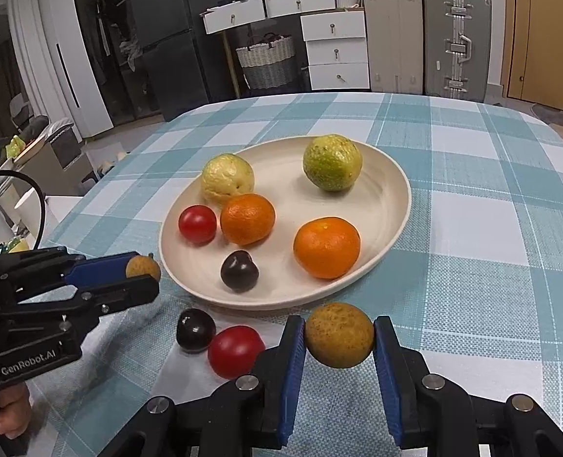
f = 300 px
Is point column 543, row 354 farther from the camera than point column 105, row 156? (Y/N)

N

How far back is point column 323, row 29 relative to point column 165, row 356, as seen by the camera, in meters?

1.44 metres

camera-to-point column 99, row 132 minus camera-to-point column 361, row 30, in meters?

1.77 metres

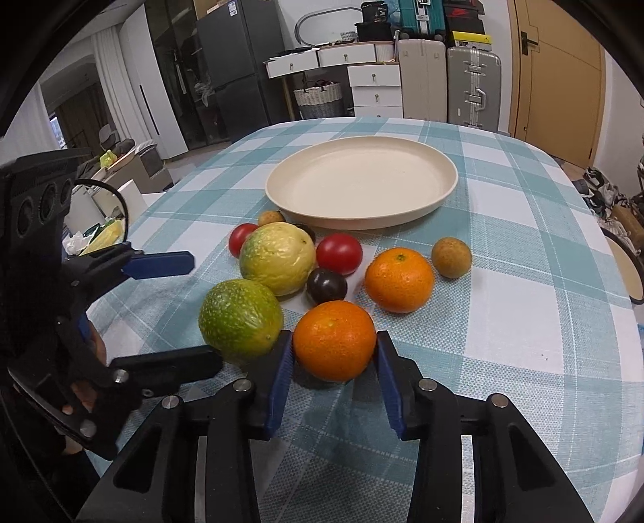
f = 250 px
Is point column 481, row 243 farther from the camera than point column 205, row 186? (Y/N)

N

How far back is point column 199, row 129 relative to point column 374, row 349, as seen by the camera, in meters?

2.54 metres

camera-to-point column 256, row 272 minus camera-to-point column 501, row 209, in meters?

-0.07 metres

